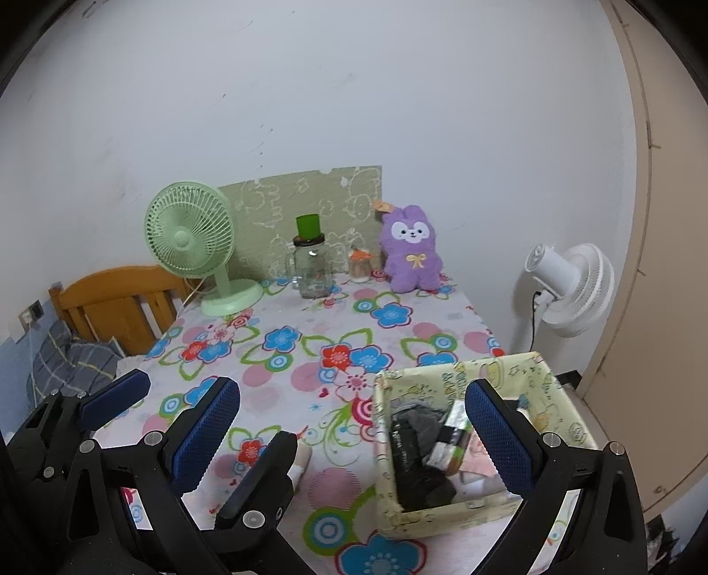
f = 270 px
Check whether point (326, 498) lies at a greater depth than point (288, 92). (Y/N)
N.

What distance separates point (234, 344) from the camera, in cm? Digits only.
48.6

How far is point (227, 299) from where the picture was taken, in cm? Digits only.
61.2

camera to point (163, 120) distance pls
(in cm) Digits only.
49.1

Guess how far point (231, 287) is from the lens. (in cm) Digits only.
66.6

Point (163, 120) from point (326, 498), distance, in cm? Digits only.
90.5

the depth at point (567, 408), in cm? Digits only.
18.7

